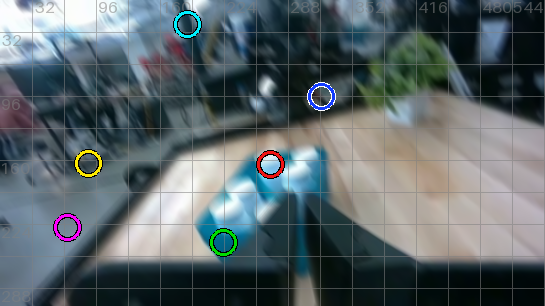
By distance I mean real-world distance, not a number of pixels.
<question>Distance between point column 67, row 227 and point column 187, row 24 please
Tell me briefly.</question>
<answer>approx 2.12 m</answer>
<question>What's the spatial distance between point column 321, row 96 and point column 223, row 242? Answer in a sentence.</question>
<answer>I get 0.60 m.</answer>
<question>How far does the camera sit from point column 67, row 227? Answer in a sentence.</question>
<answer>I'd say 2.24 m.</answer>
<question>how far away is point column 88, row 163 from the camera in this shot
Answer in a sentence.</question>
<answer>Point column 88, row 163 sits about 3.57 m away.</answer>
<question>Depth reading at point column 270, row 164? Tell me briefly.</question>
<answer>0.40 m, roughly.</answer>
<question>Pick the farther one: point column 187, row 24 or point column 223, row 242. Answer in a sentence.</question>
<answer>The more distant is point column 187, row 24.</answer>
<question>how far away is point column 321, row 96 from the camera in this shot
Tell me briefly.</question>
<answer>Roughly 0.80 m.</answer>
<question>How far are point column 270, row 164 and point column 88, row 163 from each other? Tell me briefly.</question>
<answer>Close to 3.98 m.</answer>
